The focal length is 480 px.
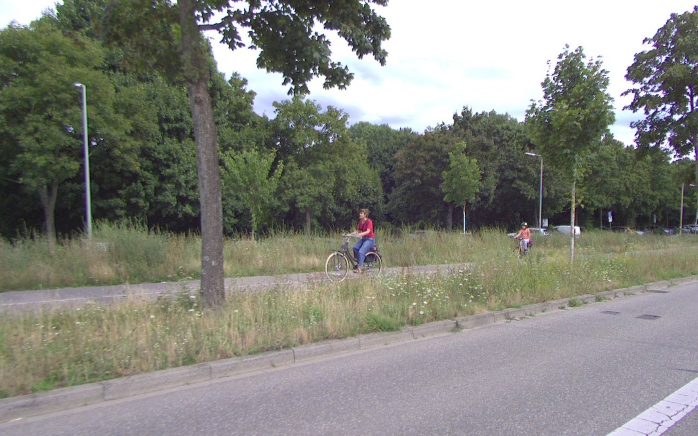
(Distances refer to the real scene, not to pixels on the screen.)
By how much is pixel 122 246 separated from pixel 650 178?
75.2 metres

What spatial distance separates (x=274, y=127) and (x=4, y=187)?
52.5 feet

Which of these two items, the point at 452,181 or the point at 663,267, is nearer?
the point at 663,267

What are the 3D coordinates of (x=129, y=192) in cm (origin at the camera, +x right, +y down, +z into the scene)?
(-1129, -126, 2500)

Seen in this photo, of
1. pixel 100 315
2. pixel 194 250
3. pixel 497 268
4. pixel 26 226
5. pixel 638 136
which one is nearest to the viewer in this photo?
pixel 100 315

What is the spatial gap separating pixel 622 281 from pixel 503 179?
39031 millimetres

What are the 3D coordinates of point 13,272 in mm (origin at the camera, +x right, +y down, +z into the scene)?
(-6654, 1040, 9640)

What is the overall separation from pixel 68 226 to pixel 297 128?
14.4 metres

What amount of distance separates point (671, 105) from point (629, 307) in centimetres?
1797

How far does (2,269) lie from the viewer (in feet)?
31.9

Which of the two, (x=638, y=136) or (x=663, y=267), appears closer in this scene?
(x=663, y=267)

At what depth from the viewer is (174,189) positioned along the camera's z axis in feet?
82.6

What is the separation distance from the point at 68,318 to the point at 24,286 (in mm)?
4454

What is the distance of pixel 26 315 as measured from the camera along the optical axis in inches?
242

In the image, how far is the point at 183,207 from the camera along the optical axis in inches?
1020

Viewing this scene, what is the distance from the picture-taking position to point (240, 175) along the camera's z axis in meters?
17.3

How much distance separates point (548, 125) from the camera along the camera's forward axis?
13.7 meters

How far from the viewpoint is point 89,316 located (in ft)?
19.6

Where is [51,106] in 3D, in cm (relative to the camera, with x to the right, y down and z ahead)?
(-1201, -433, 1973)

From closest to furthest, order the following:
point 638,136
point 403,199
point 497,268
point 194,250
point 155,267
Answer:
point 497,268, point 155,267, point 194,250, point 638,136, point 403,199

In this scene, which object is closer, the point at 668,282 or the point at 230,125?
the point at 668,282

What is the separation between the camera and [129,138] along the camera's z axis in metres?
22.3

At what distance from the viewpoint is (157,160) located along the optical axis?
25915 mm
